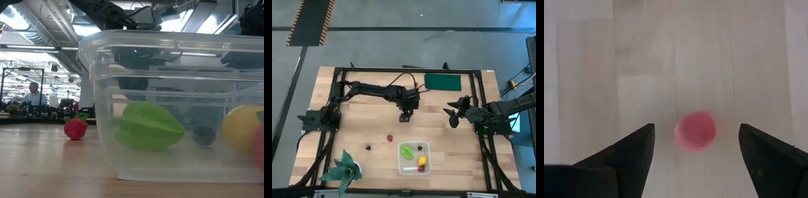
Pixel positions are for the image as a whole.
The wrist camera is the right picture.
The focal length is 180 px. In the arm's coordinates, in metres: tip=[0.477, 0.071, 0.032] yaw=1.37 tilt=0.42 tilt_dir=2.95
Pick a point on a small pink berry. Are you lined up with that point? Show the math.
Small pink berry: pixel (695, 130)
Going straight down, the gripper lands at: (694, 127)
Offset right in the picture ~ 0.001 m
Offset up in the picture ~ -0.003 m
Picture right, in the arm's axes = (cos(yaw), sin(yaw)) = (cos(1.37), sin(1.37)) = (0.199, 0.980)
Picture up, in the arm's axes = (-sin(yaw), cos(yaw)) = (-0.980, 0.199)
Move = offset right * picture right + offset up * picture up = 0.001 * (0.199, 0.980) + (-0.003) * (-0.980, 0.199) = (0.003, 0.000) m
New position = tip + move = (0.477, 0.071) + (0.003, 0.000) = (0.480, 0.071) m
Length of the move = sqrt(0.003**2 + 0.000**2) = 0.003 m
Lined up (within 0.02 m)? 0.003 < 0.02, so yes
